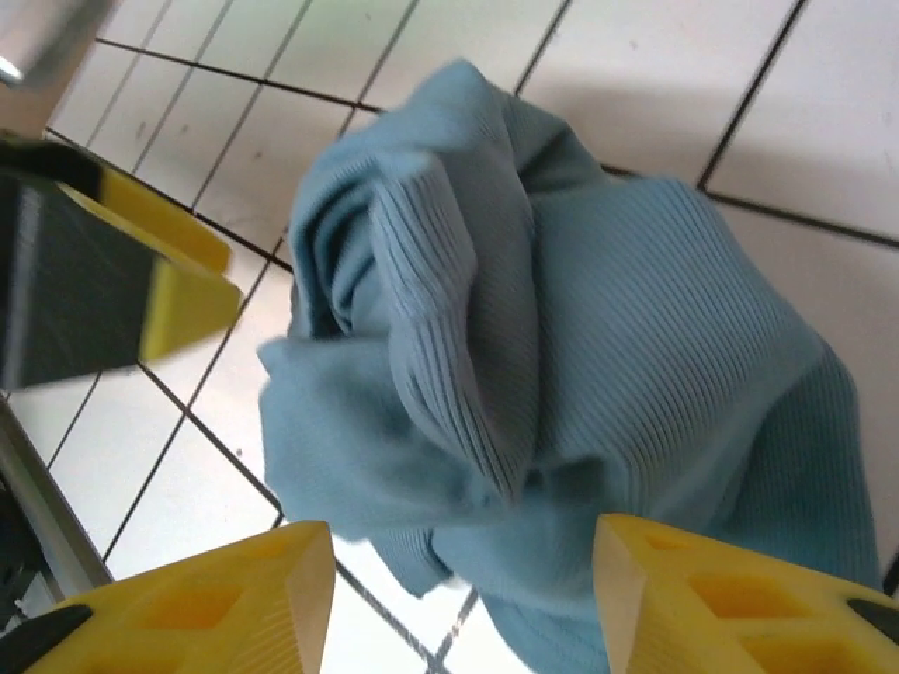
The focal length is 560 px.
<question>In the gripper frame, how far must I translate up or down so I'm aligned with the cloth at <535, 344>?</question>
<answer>0.019 m up.</answer>
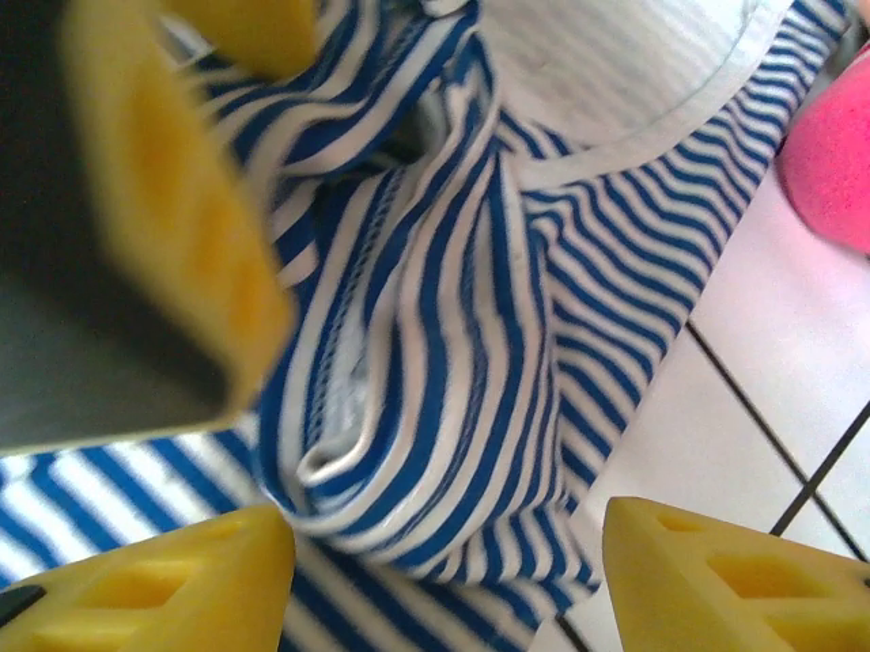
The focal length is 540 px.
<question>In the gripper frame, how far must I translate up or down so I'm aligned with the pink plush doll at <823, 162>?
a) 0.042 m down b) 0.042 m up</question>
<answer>b</answer>
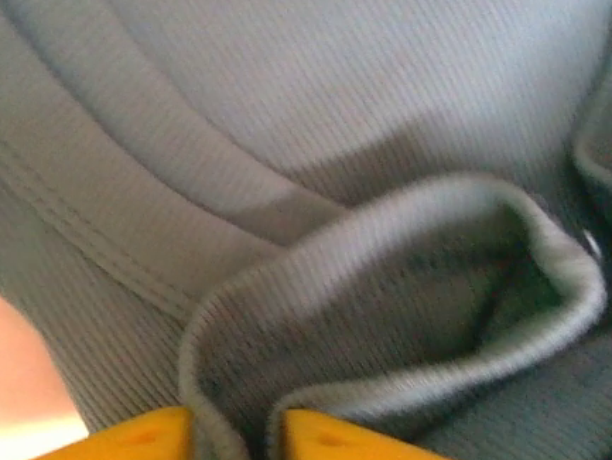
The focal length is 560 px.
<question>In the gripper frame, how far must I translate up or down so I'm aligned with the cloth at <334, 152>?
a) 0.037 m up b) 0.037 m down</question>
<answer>a</answer>
